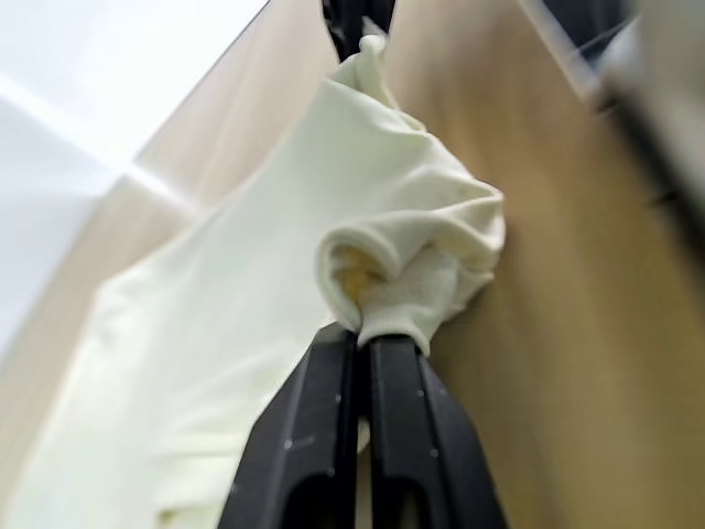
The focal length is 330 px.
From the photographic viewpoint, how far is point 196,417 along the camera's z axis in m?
0.192

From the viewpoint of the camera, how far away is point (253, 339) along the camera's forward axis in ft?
0.627

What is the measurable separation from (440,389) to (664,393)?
85 millimetres

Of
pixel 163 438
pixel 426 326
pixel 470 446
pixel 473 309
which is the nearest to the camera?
pixel 470 446

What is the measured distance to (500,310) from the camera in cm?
13.4

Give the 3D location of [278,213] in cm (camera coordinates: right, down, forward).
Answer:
(-5.3, -4.8, 21.8)

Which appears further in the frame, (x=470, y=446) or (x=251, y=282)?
(x=251, y=282)

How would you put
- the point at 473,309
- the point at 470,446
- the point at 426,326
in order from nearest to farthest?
1. the point at 470,446
2. the point at 426,326
3. the point at 473,309

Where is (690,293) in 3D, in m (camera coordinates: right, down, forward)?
(0.106, 0.002, 0.105)

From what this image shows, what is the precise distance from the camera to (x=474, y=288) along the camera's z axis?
133mm

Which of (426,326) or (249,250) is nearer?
(426,326)

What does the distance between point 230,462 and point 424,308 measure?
13.4 cm

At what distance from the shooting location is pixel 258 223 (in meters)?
0.230

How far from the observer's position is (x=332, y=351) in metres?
0.071

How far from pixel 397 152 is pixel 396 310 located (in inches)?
3.52

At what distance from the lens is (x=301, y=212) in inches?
8.01

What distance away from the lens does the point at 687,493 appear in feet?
0.288

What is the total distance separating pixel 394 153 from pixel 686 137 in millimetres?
107

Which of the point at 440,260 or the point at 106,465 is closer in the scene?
the point at 440,260

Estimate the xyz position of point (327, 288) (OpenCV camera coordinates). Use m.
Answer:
(-0.008, 0.001, 0.085)

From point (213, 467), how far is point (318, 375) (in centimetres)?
14.0

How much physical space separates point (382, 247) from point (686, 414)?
0.330 ft

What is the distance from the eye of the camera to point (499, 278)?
14.0 centimetres
